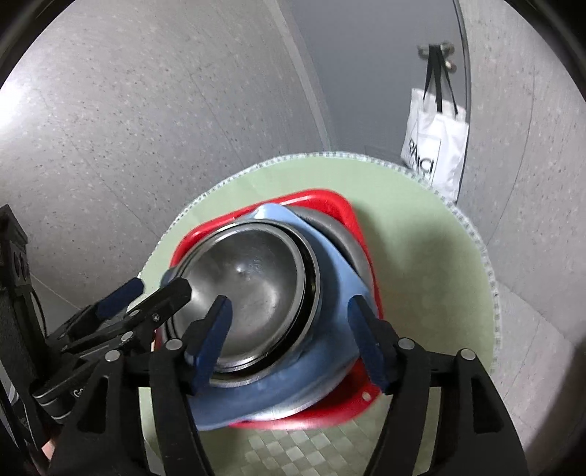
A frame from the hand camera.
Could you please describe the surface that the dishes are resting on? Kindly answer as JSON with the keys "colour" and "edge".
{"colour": "pale green", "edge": "patterned trim"}
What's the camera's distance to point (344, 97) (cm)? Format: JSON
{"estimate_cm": 96.6}
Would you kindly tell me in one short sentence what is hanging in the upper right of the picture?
It is a white bag with dark handles and dark lettering.
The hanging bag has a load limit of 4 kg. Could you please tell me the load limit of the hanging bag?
4 kg
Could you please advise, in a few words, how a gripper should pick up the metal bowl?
Pinch its rim gently from above.
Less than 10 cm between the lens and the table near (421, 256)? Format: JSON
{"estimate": false}
